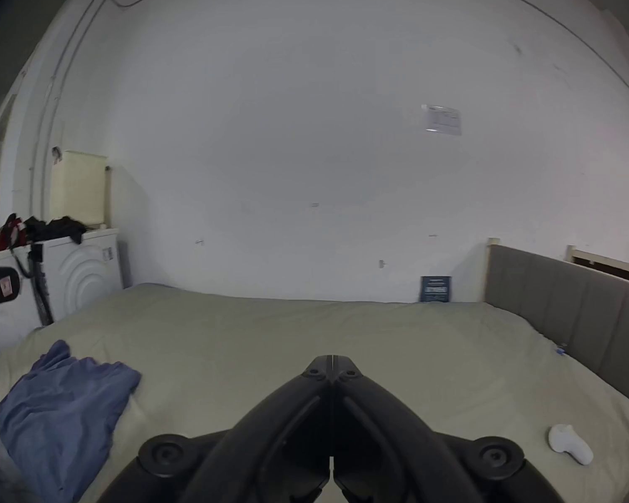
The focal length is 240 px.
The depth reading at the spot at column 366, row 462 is 61 mm.
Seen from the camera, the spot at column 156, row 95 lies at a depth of 1113 mm.
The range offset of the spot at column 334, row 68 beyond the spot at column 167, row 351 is 410 mm.
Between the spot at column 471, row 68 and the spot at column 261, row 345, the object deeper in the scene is the spot at column 471, row 68.
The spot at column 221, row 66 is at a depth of 1057 mm.
